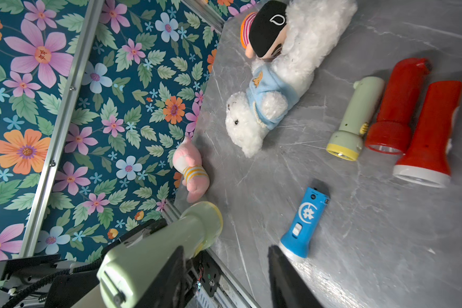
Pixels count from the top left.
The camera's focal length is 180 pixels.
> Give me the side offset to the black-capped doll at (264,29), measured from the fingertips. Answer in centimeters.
right: 8.8
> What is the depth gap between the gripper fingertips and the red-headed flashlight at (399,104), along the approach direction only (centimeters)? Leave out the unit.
17.8
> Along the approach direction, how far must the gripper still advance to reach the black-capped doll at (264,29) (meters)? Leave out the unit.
0.398
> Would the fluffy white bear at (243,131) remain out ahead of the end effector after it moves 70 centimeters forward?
No
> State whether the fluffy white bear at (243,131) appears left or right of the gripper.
right
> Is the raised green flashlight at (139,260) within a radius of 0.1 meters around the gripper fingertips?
Yes
